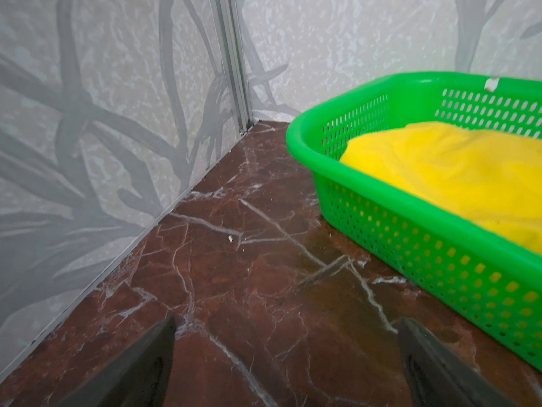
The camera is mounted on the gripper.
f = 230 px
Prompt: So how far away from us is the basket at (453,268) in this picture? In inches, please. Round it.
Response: Around 6 in.

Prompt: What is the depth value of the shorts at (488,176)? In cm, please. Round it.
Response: Looks like 15 cm.

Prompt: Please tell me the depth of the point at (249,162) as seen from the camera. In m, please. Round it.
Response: I'd estimate 0.36 m.

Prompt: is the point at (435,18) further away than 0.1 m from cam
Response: yes

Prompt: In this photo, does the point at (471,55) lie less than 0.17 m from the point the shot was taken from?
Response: no

